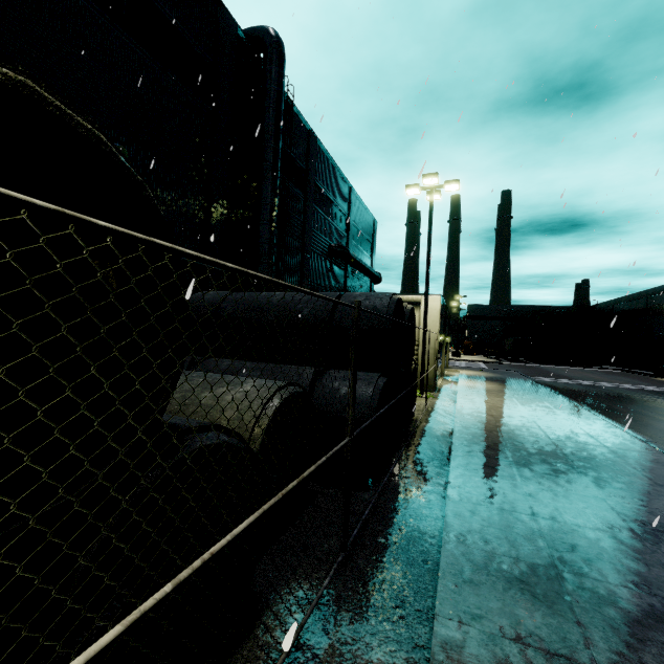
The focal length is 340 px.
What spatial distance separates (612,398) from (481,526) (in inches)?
807

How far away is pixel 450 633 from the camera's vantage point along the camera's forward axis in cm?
291

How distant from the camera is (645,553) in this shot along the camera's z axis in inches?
165

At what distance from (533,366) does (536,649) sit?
51200 millimetres

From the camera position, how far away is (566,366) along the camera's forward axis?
4905 centimetres

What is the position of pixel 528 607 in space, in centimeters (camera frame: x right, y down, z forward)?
(190, 267, 323)

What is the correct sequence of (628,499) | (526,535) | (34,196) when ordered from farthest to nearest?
1. (628,499)
2. (526,535)
3. (34,196)

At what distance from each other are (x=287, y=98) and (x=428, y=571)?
806 inches

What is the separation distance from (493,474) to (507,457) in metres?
1.35

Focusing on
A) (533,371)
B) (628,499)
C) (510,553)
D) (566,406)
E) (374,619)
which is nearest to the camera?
(374,619)

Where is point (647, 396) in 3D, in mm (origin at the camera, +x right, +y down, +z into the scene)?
(19977, 4049, 21104)

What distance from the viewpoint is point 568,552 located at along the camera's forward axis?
4143 mm

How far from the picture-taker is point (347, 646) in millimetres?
2904

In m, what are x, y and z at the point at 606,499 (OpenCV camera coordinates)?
(4.69, 2.84, 5.68)

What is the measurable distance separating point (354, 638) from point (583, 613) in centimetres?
223

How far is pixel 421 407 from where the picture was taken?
13223 millimetres

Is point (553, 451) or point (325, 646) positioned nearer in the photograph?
point (325, 646)

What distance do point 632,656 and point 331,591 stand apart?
8.57ft

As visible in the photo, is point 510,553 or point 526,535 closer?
point 510,553

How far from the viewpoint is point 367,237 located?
110 ft

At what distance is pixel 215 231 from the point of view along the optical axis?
13049 mm

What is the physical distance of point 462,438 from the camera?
29.0 ft
